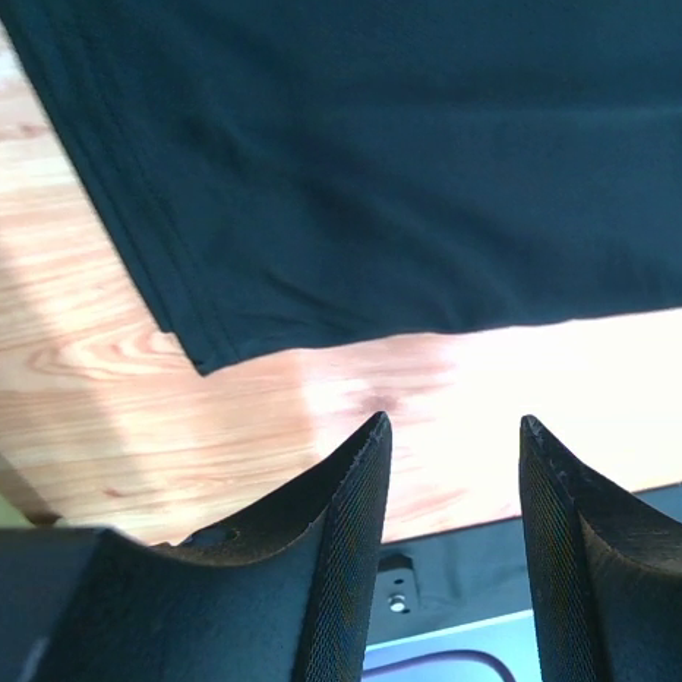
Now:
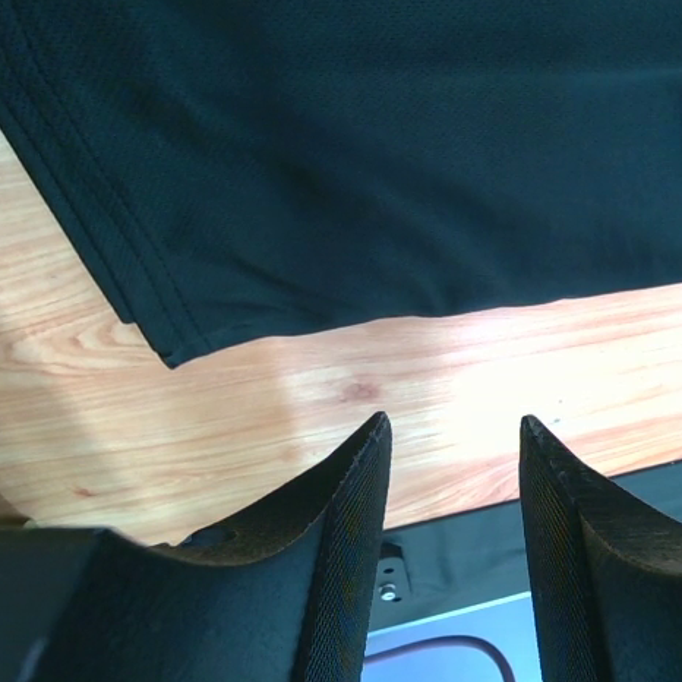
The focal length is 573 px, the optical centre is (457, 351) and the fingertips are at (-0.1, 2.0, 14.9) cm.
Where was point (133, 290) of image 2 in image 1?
[173, 302]
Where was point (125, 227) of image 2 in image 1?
[168, 243]
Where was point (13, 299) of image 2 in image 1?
[63, 307]
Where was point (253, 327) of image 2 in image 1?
[280, 340]
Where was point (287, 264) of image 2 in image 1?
[315, 281]
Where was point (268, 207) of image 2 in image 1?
[300, 228]
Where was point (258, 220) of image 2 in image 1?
[290, 239]
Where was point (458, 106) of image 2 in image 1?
[479, 139]
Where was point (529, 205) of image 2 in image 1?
[542, 231]
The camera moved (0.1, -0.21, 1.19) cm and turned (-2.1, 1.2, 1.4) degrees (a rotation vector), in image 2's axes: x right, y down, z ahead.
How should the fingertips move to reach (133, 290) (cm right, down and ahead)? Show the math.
In image 1: (173, 302)
Lens distortion: small
Without the rotation = (173, 302) rotated by (2.1, -1.2, -1.4) degrees = (155, 287)
Shift in x = 155 - 133 = 22 px
Pixels from centre = 155 - 457 = -302 px
Depth = (focal length * move right - pixels from centre * move ahead) / shift = (573 * 0.1 - (-302) * 1.19) / 22 = (57.3 - (-359.38)) / 22 = 416.68 / 22 = 18.9 cm
Right of the camera = (x - centre x) * depth / focal length = (133 - 457) * 18.9 / 573 = -10.7 cm
Down from the camera = (y - centre y) * depth / focal length = (290 - 351) * 18.9 / 573 = -2.0 cm
From the fingertips = (right, down, depth) - fingertips = (-10.7, -2.0, 18.9) - (-0.1, 2.0, 14.9) = (-10.6, -4.0, 4.0) cm
Between the fingers? no
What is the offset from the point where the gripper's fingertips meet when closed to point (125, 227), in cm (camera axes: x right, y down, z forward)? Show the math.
In image 1: (168, 243)
Lens distortion: small
Without the rotation = (168, 243) rotated by (2.1, -1.2, -1.4) degrees = (148, 227)
Shift in x = 148 - 125 = 23 px
Pixels from centre = 148 - 457 = -309 px
Depth = (focal length * move right - pixels from centre * move ahead) / shift = (573 * 0.1 - (-309) * 1.19) / 23 = (57.3 - (-367.71)) / 23 = 425.01 / 23 = 18.5 cm
Right of the camera ~ -10.9 cm
Down from the camera ~ -4.0 cm
From the fingertips = (right, down, depth) - fingertips = (-10.9, -4.0, 18.5) - (-0.1, 2.0, 14.9) = (-10.8, -6.0, 3.6) cm
Between the fingers? no
